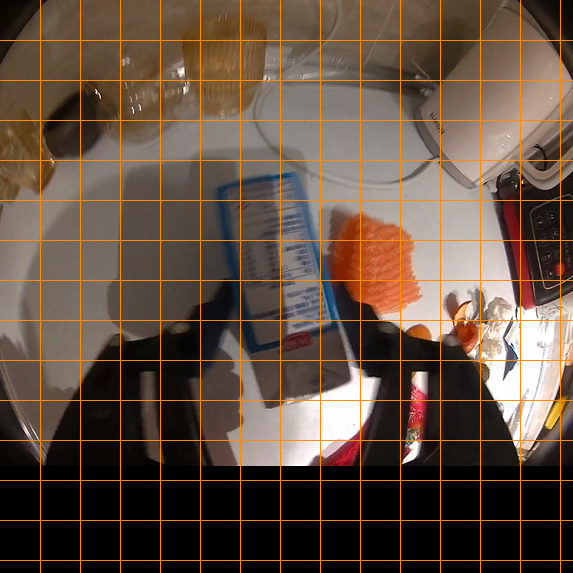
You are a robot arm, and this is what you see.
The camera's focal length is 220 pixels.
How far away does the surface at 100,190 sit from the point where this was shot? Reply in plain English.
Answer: 5.8 inches, roughly.
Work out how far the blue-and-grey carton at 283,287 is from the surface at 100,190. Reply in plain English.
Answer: They're about 7.3 inches apart.
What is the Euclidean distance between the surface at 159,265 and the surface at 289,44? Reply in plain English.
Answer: It's about 10.0 inches.
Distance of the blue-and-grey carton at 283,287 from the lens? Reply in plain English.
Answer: That's 3.7 inches.
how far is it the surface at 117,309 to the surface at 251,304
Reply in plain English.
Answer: approx 4.7 inches
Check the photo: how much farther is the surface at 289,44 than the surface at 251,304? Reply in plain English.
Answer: It's 3.5 inches farther away.
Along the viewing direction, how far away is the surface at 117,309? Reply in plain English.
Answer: The surface at 117,309 sits about 4.9 inches away.
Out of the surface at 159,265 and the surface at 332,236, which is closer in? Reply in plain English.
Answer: That would be the surface at 159,265.
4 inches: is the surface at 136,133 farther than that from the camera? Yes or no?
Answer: Yes
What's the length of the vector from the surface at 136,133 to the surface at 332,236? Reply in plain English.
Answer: Close to 7.9 inches.
